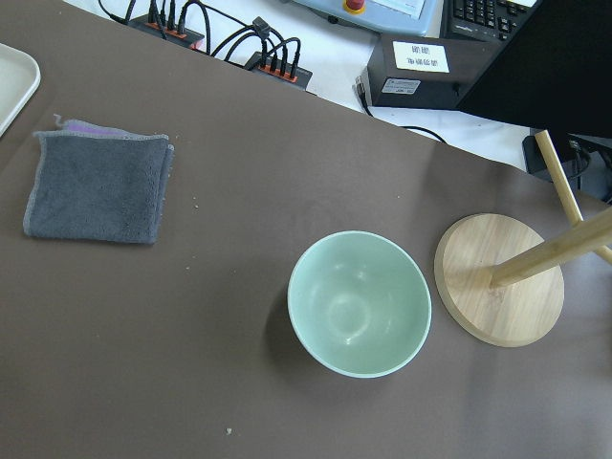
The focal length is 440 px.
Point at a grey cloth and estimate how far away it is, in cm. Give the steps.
Position in the image: (100, 179)
Edges: (36, 176), (165, 192)
Span in the image = √((165 − 36)² + (192 − 176)²) = 130 px
Physical span ≈ 12.6 cm
Distance from the camera = focal length × physical span / span in the image = 440 × 12.6 / 130 = 42.6 cm
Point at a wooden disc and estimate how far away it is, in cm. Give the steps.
Position in the image: (511, 316)
Edges: (462, 219), (534, 340)
Span in the image = √((534 − 462)² + (340 − 219)²) = 141 px
Physical span ≈ 14.9 cm
Distance from the camera = focal length × physical span / span in the image = 440 × 14.9 / 141 = 46.5 cm
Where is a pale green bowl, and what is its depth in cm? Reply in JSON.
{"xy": [358, 295], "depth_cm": 44.8}
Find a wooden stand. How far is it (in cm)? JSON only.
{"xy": [498, 272], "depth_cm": 47.3}
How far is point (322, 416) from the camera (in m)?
0.413
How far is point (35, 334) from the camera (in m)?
0.398
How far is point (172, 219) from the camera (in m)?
0.458
